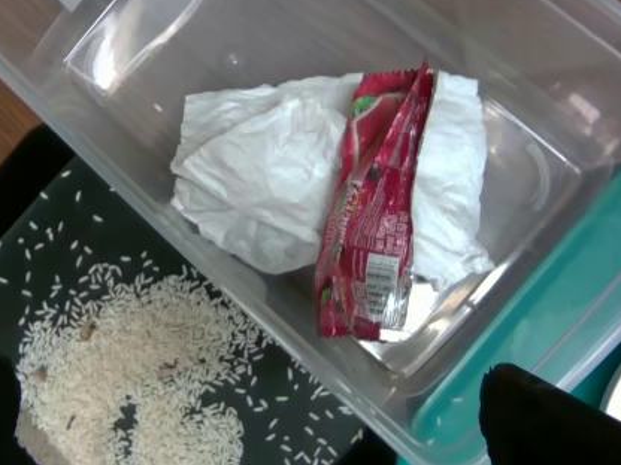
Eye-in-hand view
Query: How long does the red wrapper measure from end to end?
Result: 12.5 cm
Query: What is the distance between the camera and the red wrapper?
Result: 24.0 cm
